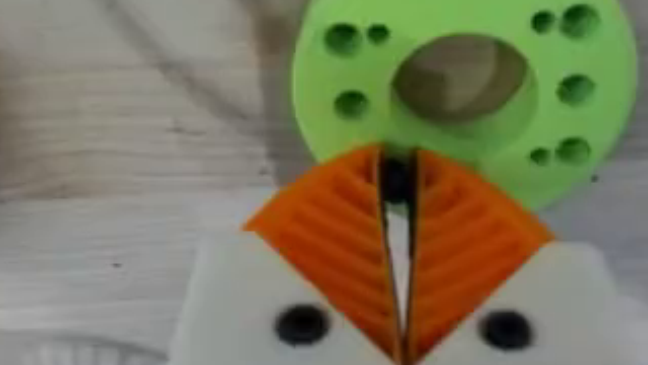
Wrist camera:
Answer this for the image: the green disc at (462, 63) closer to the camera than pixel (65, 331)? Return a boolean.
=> True
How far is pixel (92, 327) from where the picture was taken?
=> It's roughly 28.2 centimetres from the lens.
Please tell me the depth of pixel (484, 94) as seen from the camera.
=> Roughly 20.6 centimetres from the viewpoint.
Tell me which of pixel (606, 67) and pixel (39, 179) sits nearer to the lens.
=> Pixel (606, 67).
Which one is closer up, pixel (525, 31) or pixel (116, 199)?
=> The closer one is pixel (525, 31).
